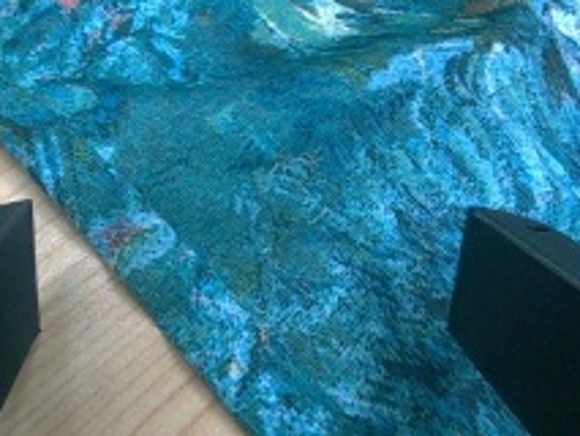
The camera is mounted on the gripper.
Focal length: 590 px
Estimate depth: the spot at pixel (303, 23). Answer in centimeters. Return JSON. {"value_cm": 14.6}
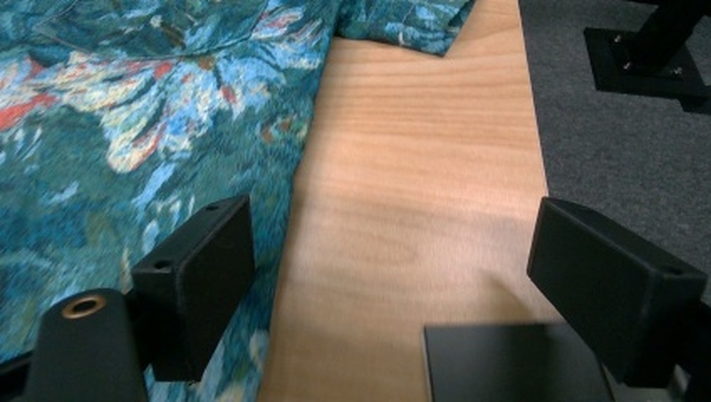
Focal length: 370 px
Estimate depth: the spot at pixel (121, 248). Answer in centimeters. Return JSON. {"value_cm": 11.6}
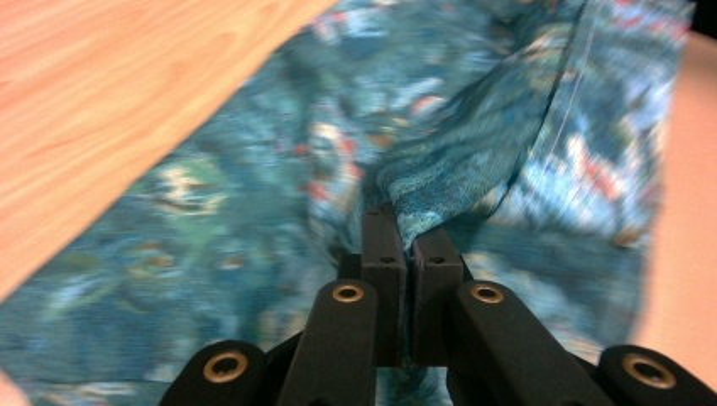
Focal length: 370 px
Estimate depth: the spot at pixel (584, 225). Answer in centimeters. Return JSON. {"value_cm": 18.4}
